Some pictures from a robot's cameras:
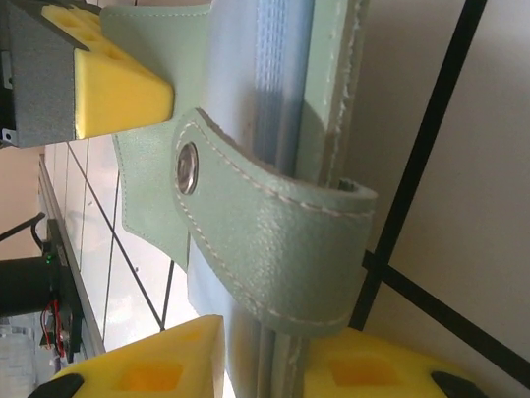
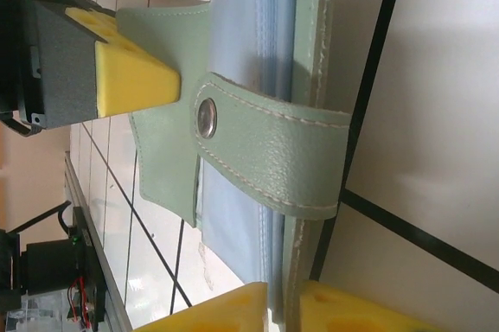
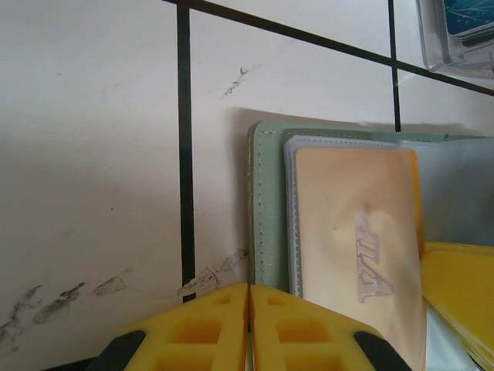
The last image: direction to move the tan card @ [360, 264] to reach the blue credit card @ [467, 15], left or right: right
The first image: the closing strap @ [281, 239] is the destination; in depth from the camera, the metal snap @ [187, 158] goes closer
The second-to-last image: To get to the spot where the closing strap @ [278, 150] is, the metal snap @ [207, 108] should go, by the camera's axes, 17 mm right, 11 mm down and 17 mm back.
